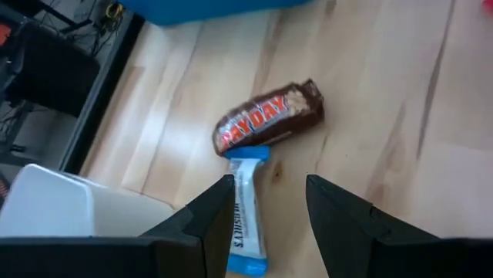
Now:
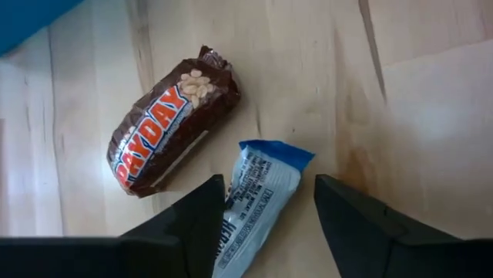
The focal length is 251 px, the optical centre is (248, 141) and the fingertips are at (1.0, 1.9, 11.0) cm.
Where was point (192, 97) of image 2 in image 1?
[292, 108]
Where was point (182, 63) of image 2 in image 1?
[291, 84]
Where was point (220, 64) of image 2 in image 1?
[316, 94]
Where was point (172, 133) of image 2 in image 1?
[269, 125]
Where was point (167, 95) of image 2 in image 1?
[275, 100]
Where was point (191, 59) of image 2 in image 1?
[297, 84]
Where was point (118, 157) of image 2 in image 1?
[227, 126]
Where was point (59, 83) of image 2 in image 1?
[196, 59]
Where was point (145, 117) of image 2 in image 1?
[256, 109]
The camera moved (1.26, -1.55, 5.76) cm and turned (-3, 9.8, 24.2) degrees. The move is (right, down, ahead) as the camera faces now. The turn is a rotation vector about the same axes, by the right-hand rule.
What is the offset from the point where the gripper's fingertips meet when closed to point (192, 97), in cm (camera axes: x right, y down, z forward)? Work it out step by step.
In image 1: (292, 108)
Lens distortion: small
With the camera's turn undone = (292, 108) rotated by (3, -9.8, -24.2) degrees = (230, 89)
Parallax in x = 230 - 192 = 38 px
Pixels from centre = 230 - 248 = -18 px
Depth = (focal length · move right - pixels from centre · move ahead) / parallax = (251 · 1.26 - (-18) · 5.76) / 38 = (316.26 - (-103.68)) / 38 = 419.94 / 38 = 11.1 cm
Right of the camera = (x - centre x) · depth / focal length = (192 - 248) · 11.1 / 251 = -2.5 cm
Down from the camera = (y - centre y) · depth / focal length = (97 - 141) · 11.1 / 251 = -1.9 cm
From the fingertips = (right, down, depth) - fingertips = (-2.5, -1.9, 11.1) - (1.0, 1.9, 11.0) = (-3.5, -3.8, 0.1) cm
Would closing now pinch that exact spot? no
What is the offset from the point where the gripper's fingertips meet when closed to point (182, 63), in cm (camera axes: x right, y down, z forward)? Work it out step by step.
In image 1: (291, 84)
Lens distortion: small
With the camera's turn undone = (291, 84) rotated by (3, -9.8, -24.2) degrees = (219, 67)
Parallax in x = 219 - 182 = 37 px
Pixels from centre = 219 - 248 = -29 px
Depth = (focal length · move right - pixels from centre · move ahead) / parallax = (251 · 1.26 - (-29) · 5.76) / 37 = (316.26 - (-167.04)) / 37 = 483.3 / 37 = 13.1 cm
Right of the camera = (x - centre x) · depth / focal length = (182 - 248) · 13.1 / 251 = -3.4 cm
Down from the camera = (y - centre y) · depth / focal length = (63 - 141) · 13.1 / 251 = -4.1 cm
From the fingertips = (right, down, depth) - fingertips = (-3.4, -4.1, 13.1) - (1.0, 1.9, 11.0) = (-4.4, -6.0, 2.1) cm
Would closing now pinch that exact spot? no
